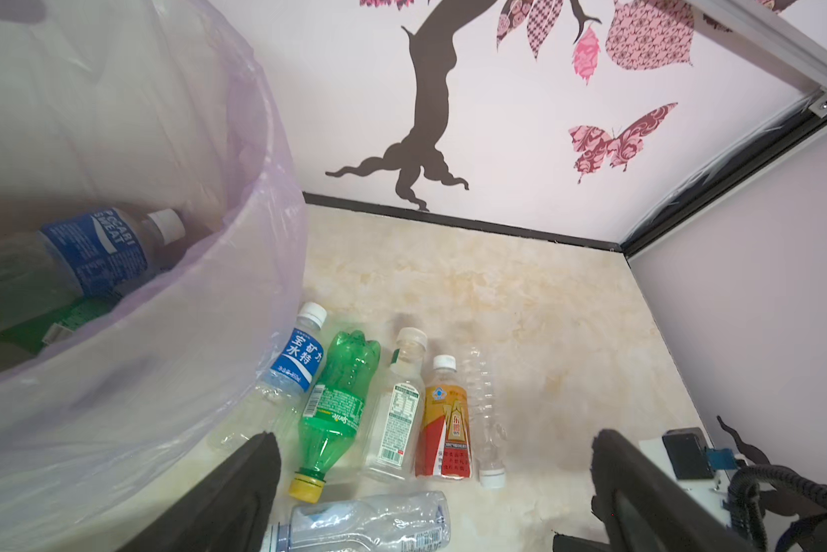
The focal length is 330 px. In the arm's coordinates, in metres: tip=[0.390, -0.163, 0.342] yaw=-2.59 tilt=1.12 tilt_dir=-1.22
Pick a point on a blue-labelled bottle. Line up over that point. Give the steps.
Blue-labelled bottle: at (88, 251)
Going straight down, the gripper lands at: (313, 499)
Error right in the image ≈ -0.217 m
Error up in the image ≈ 0.157 m
Image right, in the arm's axes = (cos(yaw), sin(yaw)) = (cos(-2.59), sin(-2.59)) = (-0.852, -0.524)
Image up, in the arm's axes = (-sin(yaw), cos(yaw)) = (0.524, -0.852)
Move = error right × image right + error up × image up = -0.217 × (-0.852, -0.524) + 0.157 × (0.524, -0.852) = (0.267, -0.020) m
Goal = tip + move = (0.390, -0.163) + (0.267, -0.020) = (0.657, -0.183) m
Length of the move = √(0.267² + (-0.020)²) = 0.268 m
Lined up before the move (within 0.02 m)? 0.268 ≥ 0.02, so no
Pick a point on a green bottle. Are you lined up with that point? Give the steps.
Green bottle: at (52, 324)
Going straight down, the gripper lands at: (313, 499)
Error right in the image ≈ -0.236 m
Error up in the image ≈ 0.114 m
Image right, in the arm's axes = (cos(yaw), sin(yaw)) = (cos(-2.59), sin(-2.59)) = (-0.852, -0.524)
Image up, in the arm's axes = (-sin(yaw), cos(yaw)) = (0.524, -0.852)
Move = error right × image right + error up × image up = -0.236 × (-0.852, -0.524) + 0.114 × (0.524, -0.852) = (0.261, 0.027) m
Goal = tip + move = (0.390, -0.163) + (0.261, 0.027) = (0.651, -0.136) m
Length of the move = √(0.261² + 0.027²) = 0.262 m
Lined up (within 0.02 m)? 0.262 ≥ 0.02, so no
